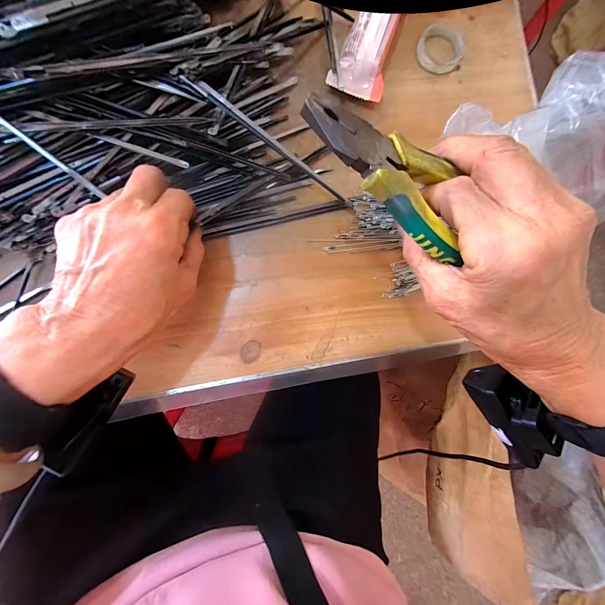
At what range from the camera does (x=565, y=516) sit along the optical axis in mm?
410

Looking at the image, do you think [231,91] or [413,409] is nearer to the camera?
[231,91]

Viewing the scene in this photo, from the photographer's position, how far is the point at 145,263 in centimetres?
15.9

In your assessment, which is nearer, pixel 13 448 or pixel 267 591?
pixel 13 448

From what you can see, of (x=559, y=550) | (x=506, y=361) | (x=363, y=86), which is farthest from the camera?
(x=559, y=550)

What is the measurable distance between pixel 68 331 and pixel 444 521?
1.447 feet

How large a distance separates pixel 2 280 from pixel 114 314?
0.16 metres

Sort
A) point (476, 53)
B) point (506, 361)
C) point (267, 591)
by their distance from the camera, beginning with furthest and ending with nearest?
point (476, 53)
point (267, 591)
point (506, 361)

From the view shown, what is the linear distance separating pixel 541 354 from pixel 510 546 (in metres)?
0.31

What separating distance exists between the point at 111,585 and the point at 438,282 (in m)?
0.38

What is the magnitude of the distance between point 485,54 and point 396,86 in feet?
0.37

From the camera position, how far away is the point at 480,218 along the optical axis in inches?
5.12

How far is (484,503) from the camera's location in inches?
12.71

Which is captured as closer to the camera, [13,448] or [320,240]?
[13,448]

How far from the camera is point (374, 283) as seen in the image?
0.27 m

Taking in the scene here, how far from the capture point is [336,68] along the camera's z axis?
0.848ft

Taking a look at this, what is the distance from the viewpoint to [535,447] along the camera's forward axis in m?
0.18

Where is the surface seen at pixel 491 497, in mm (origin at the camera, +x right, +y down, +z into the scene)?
(220, 227, 323)

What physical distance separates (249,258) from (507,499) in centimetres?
39.1

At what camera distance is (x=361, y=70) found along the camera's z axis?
0.845ft

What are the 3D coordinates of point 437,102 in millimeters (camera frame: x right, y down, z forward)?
(139, -207, 286)

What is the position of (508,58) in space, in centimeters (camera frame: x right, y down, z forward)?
(22.4, -26.5, 30.1)

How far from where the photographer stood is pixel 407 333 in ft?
0.88
